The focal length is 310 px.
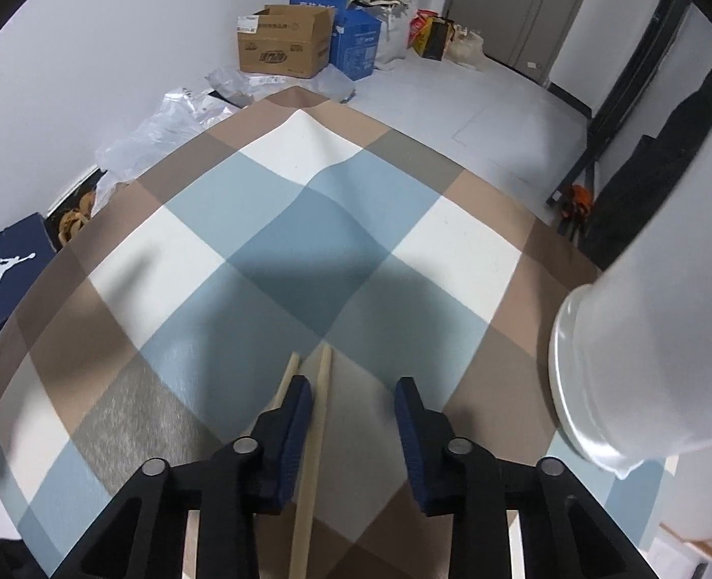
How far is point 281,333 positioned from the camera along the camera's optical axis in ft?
0.443

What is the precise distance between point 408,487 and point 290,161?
0.629 ft

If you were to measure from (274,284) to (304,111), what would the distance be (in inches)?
6.13

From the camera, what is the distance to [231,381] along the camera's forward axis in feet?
0.399

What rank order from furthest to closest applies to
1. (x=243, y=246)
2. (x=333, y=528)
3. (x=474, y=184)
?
1. (x=474, y=184)
2. (x=243, y=246)
3. (x=333, y=528)

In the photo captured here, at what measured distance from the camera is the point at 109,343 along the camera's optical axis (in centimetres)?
11.8

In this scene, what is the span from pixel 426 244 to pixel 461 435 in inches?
3.98

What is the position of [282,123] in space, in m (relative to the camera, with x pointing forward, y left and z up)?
(0.207, 0.054, 0.125)

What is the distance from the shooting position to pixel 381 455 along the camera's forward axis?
11.5 cm

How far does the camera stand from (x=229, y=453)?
6.8 cm

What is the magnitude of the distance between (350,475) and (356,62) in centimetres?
128.8

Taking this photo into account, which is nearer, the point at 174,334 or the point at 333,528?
the point at 333,528

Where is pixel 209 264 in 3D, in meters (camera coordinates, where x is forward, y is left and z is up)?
(0.146, 0.074, 0.013)

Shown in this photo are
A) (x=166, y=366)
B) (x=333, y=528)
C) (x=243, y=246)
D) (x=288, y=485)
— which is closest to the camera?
(x=288, y=485)

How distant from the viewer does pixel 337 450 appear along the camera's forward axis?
114mm

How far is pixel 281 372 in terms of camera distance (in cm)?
12.7

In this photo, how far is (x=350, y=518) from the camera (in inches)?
3.95

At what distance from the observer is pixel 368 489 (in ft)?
0.352

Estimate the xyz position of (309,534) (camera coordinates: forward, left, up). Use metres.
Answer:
(0.095, 0.018, -0.096)

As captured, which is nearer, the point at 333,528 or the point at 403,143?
the point at 333,528

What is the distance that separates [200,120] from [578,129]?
6.108 feet

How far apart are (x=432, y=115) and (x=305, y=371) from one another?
1147mm

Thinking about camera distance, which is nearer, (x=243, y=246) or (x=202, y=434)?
(x=202, y=434)
